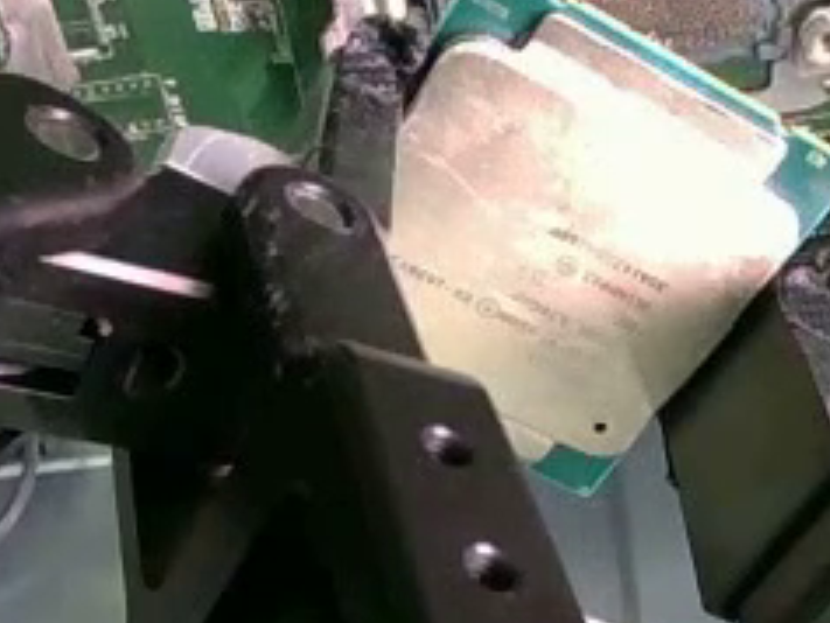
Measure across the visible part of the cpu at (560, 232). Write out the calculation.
Physical size ≈ 4.1 cm
Edges: (400, 133), (728, 335)
Size in pixels = √((728 - 400)² + (335 - 133)²) = 385 px
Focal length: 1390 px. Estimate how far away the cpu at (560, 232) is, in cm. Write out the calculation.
Distance = focal length × physical size / size in pixels = 1390 × 4.1 / 385 = 14.8 cm
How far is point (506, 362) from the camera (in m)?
0.148
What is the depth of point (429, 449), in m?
0.090
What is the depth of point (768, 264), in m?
0.144
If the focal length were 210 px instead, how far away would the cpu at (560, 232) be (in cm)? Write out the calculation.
Distance = focal length × physical size / size in pixels = 210 × 4.1 / 385 = 2.2 cm
